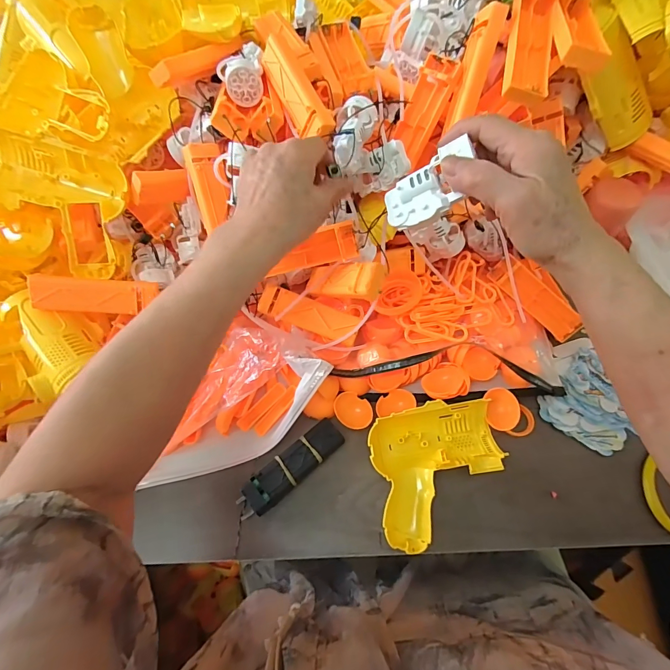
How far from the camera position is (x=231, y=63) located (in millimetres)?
363

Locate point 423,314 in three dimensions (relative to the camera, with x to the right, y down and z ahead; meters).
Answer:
(0.097, -0.022, 0.405)

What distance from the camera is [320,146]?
0.29 m

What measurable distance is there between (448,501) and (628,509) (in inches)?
6.73

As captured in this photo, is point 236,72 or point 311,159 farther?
point 236,72

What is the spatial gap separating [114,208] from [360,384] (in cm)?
31.7

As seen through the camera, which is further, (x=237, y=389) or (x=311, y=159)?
(x=237, y=389)

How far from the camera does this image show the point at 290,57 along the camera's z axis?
1.138 ft

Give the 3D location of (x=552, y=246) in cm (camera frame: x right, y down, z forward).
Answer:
(13.3, -5.4, 22.6)

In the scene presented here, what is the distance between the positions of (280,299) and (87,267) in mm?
198

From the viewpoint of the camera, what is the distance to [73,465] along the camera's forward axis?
0.671 ft

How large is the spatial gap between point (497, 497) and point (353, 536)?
0.485 feet

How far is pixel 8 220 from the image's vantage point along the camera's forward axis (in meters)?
0.39

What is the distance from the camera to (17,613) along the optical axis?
0.520ft

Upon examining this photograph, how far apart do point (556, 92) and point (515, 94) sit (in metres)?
0.11

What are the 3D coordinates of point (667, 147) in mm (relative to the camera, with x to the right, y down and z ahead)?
(334, -188, 369)

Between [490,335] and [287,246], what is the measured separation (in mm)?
246

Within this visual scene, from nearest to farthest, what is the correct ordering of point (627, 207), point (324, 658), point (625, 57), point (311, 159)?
1. point (324, 658)
2. point (311, 159)
3. point (625, 57)
4. point (627, 207)

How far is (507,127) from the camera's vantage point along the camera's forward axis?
0.763ft

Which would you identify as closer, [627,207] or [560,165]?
[560,165]

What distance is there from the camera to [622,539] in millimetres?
346

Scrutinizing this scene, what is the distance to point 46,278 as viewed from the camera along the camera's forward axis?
353mm

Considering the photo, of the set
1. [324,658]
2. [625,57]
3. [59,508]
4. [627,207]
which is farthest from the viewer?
[627,207]
